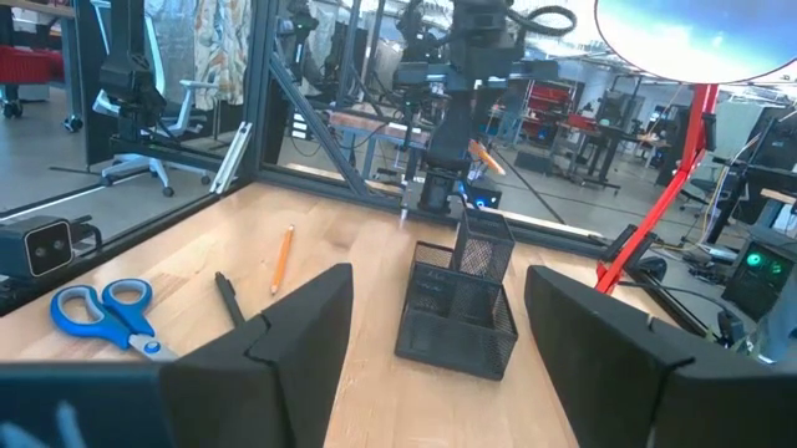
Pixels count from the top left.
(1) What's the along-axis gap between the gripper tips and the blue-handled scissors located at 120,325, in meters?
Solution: The blue-handled scissors located at 120,325: 0.193 meters.
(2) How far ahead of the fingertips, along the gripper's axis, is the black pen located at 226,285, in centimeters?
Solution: Roughly 28.3 centimeters ahead of the tips.
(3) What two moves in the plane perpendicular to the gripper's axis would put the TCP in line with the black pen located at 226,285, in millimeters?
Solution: Move 194 millimeters left and 160 millimeters down.
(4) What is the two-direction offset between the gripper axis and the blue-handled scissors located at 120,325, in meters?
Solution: It's 0.248 meters left and 0.148 meters down.
